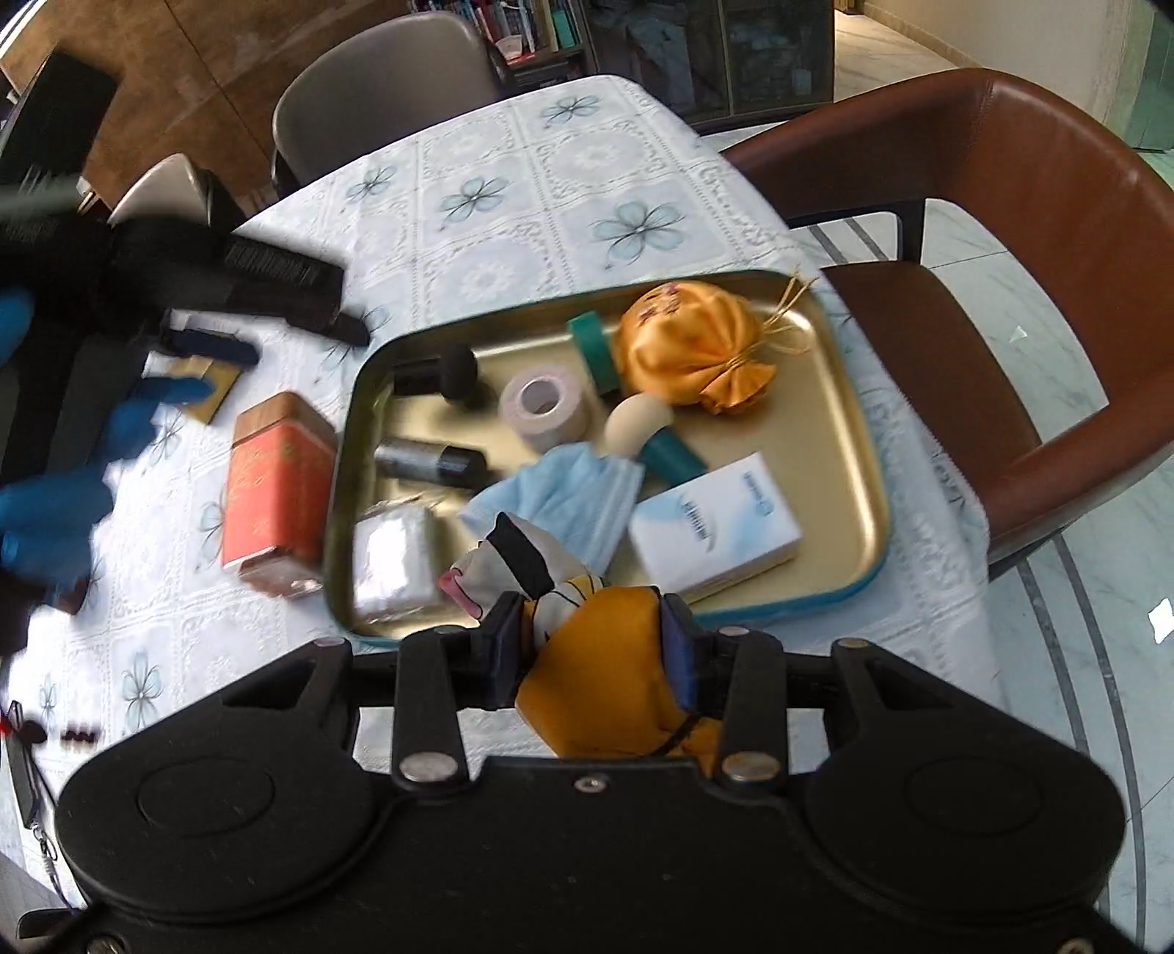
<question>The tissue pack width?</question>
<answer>7.6 centimeters</answer>
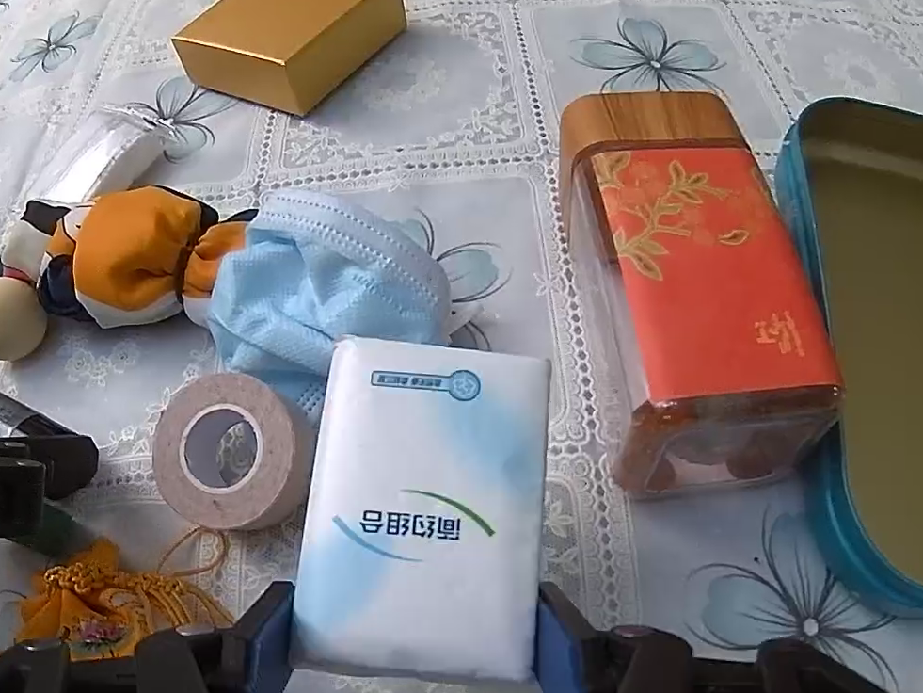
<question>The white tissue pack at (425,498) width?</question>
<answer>4.5 centimeters</answer>
